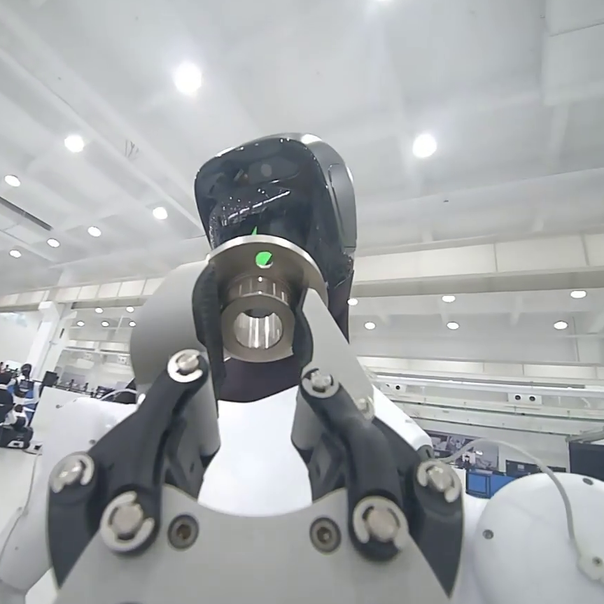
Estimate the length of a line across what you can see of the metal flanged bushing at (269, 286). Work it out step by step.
True size ≈ 5.2 cm
Endpoints: (260, 235), (282, 357)
Apparent size = √((282 - 260)² + (357 - 235)²) = 124 px
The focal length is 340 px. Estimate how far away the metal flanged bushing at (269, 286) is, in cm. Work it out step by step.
Depth = focal length · true size / apparent size = 340 · 5.2 / 124 = 14.3 cm
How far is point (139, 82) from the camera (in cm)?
321.0
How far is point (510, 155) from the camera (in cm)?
305.4
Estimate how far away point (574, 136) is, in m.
2.712
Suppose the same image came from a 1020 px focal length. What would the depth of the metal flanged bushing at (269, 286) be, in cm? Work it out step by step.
Depth = focal length · true size / apparent size = 1020 · 5.2 / 124 = 42.8 cm
